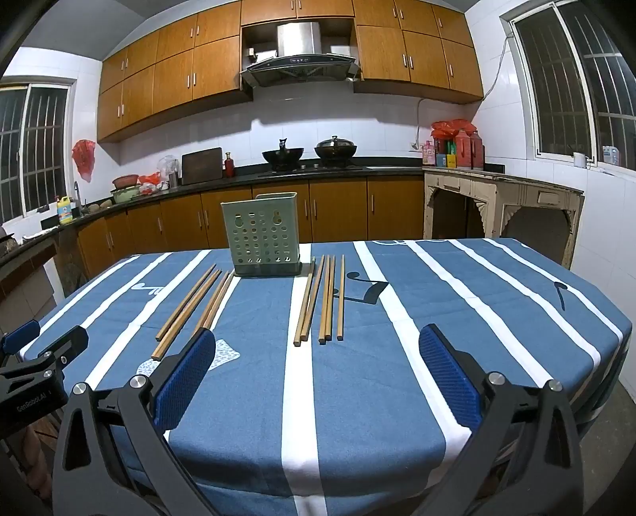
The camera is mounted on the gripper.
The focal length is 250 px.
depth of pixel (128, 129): 5.2 feet.
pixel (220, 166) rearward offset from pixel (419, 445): 6.0 feet.
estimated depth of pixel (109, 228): 4.5 feet.
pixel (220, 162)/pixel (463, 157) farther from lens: Pixel (220, 162).
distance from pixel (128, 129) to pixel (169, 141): 1.6 feet.
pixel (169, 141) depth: 6.2 feet.
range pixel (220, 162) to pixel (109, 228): 3.7 feet.
